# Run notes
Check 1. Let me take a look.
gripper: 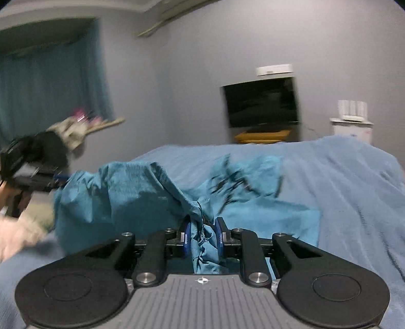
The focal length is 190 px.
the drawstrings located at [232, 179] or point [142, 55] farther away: Point [142, 55].
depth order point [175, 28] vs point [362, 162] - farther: Point [175, 28].
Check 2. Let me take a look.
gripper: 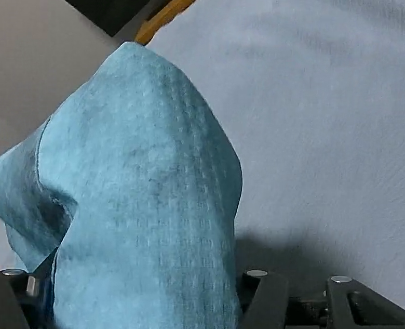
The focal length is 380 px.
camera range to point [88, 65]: 2.08 m.
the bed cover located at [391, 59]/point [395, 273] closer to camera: Point [395, 273].
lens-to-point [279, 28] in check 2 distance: 0.44 m.
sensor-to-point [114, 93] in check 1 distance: 2.23 m.
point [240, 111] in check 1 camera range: 2.03 m.
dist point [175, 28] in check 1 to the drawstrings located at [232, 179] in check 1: 2.52 m.
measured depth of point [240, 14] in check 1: 1.71 m.
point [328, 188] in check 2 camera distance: 0.26 m.
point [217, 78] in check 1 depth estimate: 2.21 m.
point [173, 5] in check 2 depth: 1.48 m.
